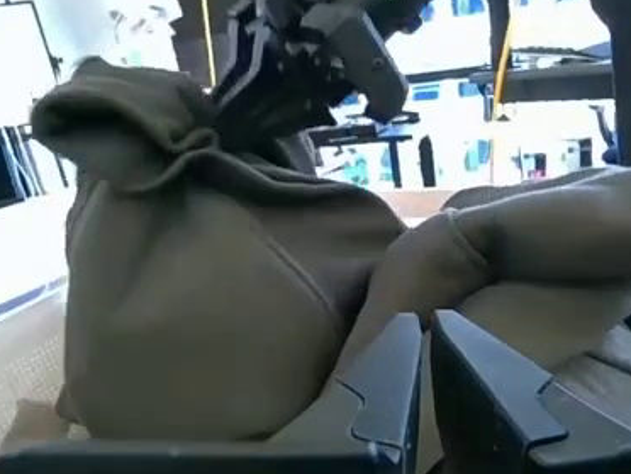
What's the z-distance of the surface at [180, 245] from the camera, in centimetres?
27.2 cm

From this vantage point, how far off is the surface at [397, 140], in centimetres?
222.3 cm

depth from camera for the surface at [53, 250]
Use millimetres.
1111 mm

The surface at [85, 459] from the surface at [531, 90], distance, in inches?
48.1 in

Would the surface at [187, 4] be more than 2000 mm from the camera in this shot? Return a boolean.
True

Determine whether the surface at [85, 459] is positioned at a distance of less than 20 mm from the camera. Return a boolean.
False

